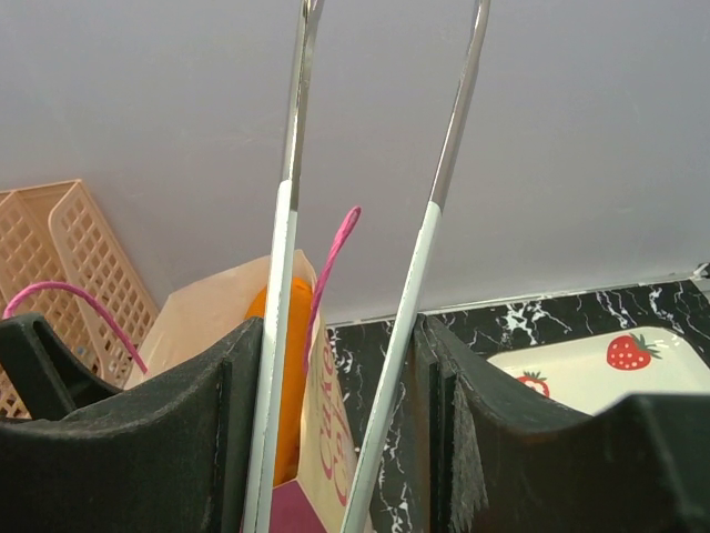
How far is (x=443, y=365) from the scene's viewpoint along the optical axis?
0.351ft

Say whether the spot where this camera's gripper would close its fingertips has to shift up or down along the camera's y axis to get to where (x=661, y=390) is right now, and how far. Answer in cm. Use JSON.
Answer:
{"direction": "down", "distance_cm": 12.1}

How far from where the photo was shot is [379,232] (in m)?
0.632

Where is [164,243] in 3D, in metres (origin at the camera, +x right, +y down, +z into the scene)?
(-0.251, -0.030, 0.640)

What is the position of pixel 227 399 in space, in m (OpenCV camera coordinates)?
(-0.029, 0.030, 0.109)

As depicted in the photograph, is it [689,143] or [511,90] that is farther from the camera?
[689,143]

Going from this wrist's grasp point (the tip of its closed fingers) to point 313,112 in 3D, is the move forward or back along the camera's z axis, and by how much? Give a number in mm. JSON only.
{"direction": "forward", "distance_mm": 382}

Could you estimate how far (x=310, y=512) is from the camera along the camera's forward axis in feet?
0.806

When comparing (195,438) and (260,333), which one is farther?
(260,333)

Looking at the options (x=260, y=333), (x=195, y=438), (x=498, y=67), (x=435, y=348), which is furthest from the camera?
(x=498, y=67)

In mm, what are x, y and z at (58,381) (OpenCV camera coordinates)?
(-114, 44, 185)

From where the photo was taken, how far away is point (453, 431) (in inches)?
3.81

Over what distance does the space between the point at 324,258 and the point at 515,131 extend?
288 mm

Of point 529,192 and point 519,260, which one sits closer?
point 529,192

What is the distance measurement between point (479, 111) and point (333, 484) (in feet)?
1.356

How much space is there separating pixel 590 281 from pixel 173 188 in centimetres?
57.4

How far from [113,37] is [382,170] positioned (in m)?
0.310

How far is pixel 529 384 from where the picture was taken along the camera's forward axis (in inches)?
22.19

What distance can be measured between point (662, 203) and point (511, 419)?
2.163ft

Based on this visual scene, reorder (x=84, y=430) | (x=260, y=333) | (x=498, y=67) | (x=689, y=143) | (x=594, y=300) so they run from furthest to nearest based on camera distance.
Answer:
(x=594, y=300) → (x=689, y=143) → (x=498, y=67) → (x=260, y=333) → (x=84, y=430)

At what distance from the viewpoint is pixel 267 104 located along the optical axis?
526 mm

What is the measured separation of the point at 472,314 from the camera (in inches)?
26.38

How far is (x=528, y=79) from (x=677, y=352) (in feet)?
1.196

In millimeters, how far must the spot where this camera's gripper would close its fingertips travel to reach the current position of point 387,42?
419

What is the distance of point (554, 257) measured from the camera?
0.657 m

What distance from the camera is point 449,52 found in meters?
0.493

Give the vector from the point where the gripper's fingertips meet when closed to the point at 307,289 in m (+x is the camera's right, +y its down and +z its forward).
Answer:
(-0.032, -0.001, 0.234)
